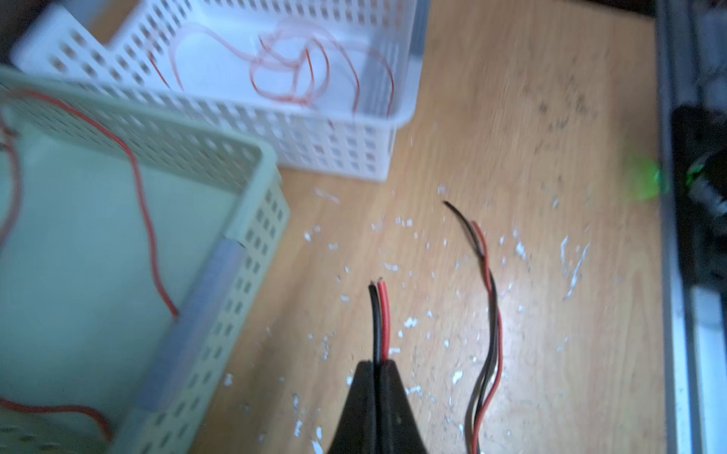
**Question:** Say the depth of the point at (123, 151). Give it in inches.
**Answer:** roughly 9 in

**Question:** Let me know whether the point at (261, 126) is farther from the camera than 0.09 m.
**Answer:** yes

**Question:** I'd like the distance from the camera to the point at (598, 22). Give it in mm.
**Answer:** roughly 344 mm

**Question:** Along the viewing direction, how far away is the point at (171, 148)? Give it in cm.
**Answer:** roughly 20 cm

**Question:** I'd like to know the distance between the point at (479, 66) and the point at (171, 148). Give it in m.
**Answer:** roughly 0.33 m

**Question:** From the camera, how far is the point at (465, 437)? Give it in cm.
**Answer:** roughly 18 cm

